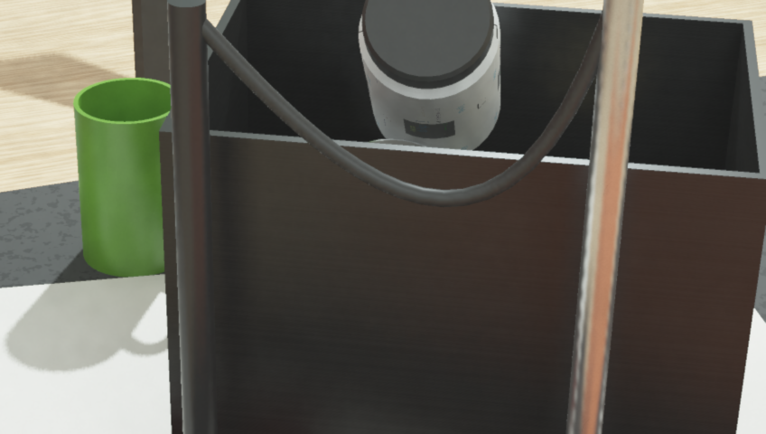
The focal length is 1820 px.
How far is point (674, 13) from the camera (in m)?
3.821
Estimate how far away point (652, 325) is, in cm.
91.6
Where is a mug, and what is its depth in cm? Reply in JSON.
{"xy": [121, 174], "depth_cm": 117.0}
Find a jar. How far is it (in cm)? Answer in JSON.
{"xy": [433, 70], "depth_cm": 93.1}
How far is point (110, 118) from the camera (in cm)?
122.0
